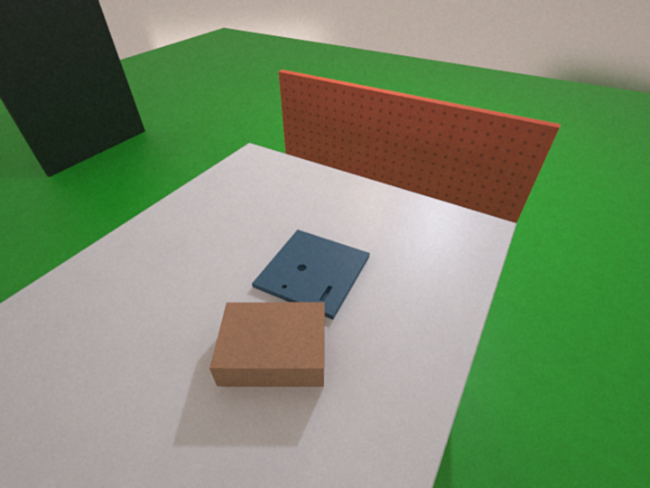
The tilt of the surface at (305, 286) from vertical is 90 degrees.
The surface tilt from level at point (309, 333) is 0 degrees.
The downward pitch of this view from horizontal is 43 degrees.
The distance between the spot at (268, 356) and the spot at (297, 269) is 201 mm.
